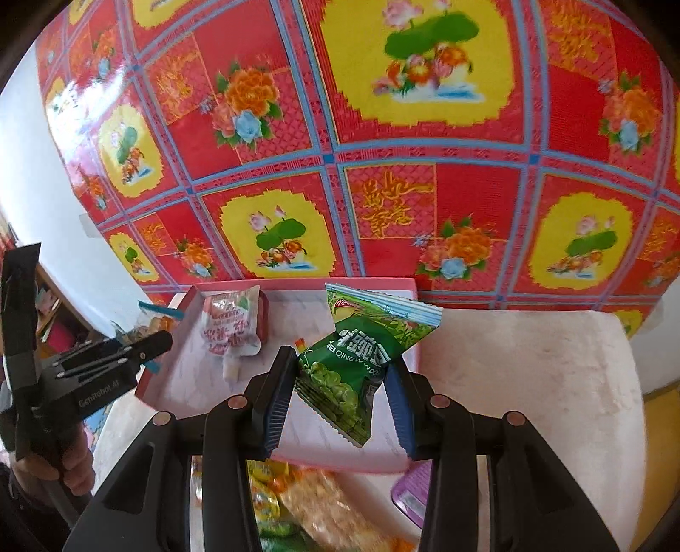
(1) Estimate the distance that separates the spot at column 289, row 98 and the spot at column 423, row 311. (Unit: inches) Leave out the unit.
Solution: 6.4
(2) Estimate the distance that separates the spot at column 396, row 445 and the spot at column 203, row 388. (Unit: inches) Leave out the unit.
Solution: 7.9
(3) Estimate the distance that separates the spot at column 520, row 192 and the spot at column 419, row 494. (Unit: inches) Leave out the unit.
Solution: 8.9
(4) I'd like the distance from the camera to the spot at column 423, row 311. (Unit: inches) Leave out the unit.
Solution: 4.6
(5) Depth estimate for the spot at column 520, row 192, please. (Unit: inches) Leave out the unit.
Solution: 6.0
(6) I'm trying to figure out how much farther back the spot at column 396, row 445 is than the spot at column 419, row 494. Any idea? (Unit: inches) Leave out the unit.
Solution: 1.7
